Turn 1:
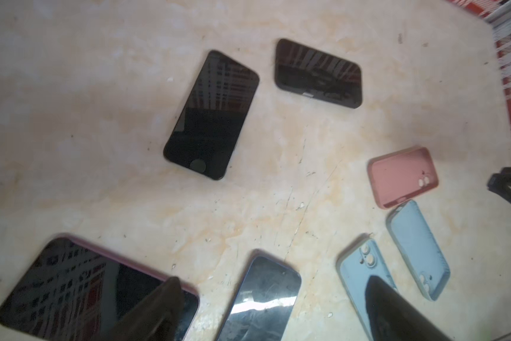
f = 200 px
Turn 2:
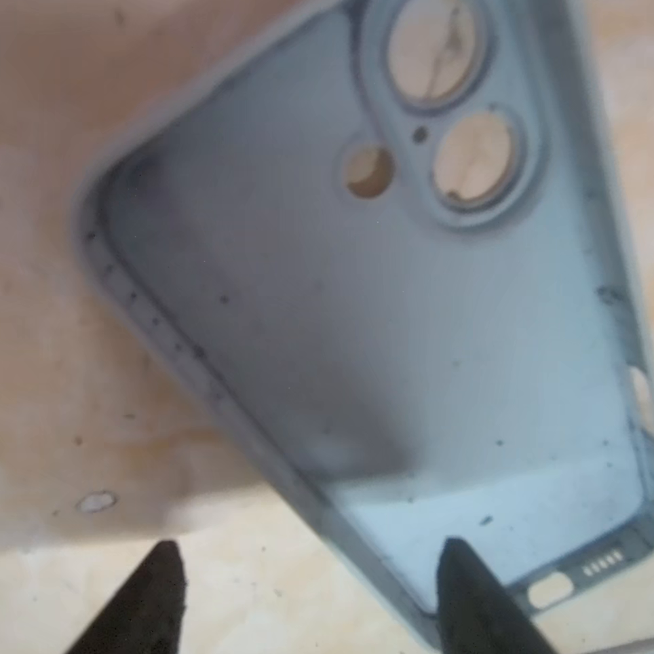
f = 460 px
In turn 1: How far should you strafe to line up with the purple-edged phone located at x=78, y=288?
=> Around 0.18 m left.
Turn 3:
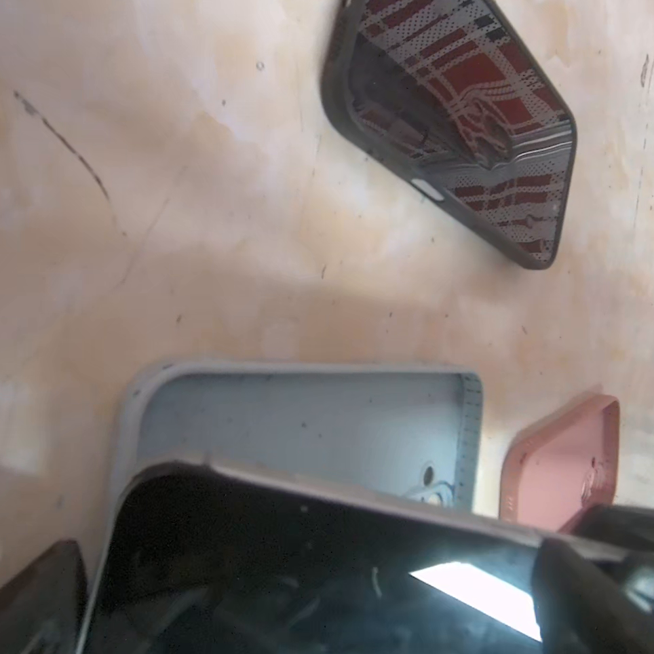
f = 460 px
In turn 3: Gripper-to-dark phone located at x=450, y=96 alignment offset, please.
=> You'd go 0.05 m right and 0.08 m up.
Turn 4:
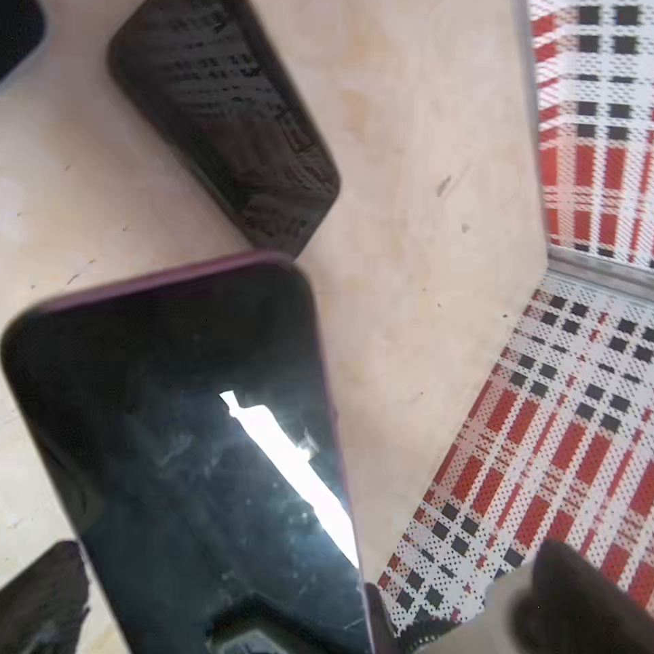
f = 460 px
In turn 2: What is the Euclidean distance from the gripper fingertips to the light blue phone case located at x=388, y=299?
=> Roughly 0.06 m.
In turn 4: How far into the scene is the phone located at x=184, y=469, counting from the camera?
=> Approximately 0.11 m.
